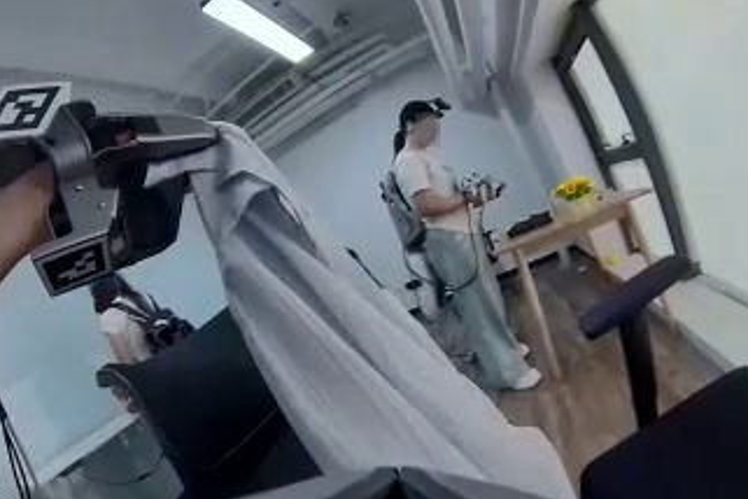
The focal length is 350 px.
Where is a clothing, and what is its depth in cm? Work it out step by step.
Location: (453, 257)
Edge pixels: (445, 232), (514, 378)
Span in pixels = √((514 − 445)² + (378 − 232)²) = 161 px
Actual span ≈ 84.0 cm
Distance from the camera = focal length × actual span / span in pixels = 350 × 84.0 / 161 = 182.6 cm
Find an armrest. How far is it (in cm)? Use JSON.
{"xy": [634, 294], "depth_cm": 55.9}
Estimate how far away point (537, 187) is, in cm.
323.7
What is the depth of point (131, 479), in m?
1.79
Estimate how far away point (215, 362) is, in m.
0.33
